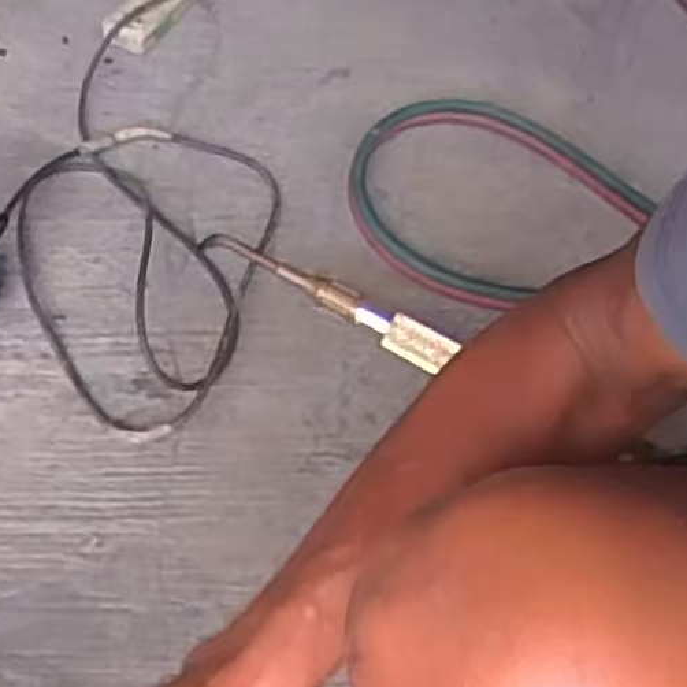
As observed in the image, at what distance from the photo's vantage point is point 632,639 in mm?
273

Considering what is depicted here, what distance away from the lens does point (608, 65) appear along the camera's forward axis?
0.993m

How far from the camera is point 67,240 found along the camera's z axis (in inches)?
32.67

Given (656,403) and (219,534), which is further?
(219,534)

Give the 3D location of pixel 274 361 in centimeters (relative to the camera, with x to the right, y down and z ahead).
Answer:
(-5.5, 1.3, 78.4)

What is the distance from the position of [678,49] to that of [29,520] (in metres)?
0.773

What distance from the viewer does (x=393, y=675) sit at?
289 mm

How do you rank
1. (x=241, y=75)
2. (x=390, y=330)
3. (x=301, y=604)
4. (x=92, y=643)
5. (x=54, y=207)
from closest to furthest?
(x=301, y=604), (x=92, y=643), (x=390, y=330), (x=54, y=207), (x=241, y=75)

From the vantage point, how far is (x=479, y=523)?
0.294m

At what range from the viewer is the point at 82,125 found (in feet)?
2.887

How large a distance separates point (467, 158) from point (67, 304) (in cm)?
38.0

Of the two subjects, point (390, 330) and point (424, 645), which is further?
point (390, 330)

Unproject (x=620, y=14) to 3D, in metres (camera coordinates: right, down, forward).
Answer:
(0.295, -0.350, 1.031)

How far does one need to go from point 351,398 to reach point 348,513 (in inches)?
14.30

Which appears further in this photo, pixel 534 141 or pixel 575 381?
pixel 534 141

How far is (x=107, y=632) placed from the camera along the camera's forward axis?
67.3 centimetres

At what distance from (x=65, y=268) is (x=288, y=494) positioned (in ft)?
0.888

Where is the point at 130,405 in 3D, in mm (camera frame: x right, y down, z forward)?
(-163, 46, 761)

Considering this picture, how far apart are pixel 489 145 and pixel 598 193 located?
106 millimetres

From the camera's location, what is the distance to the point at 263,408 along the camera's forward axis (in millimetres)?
761

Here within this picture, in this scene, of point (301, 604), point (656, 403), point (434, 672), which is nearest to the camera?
point (434, 672)

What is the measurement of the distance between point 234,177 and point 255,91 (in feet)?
0.369

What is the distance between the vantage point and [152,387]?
2.514 feet
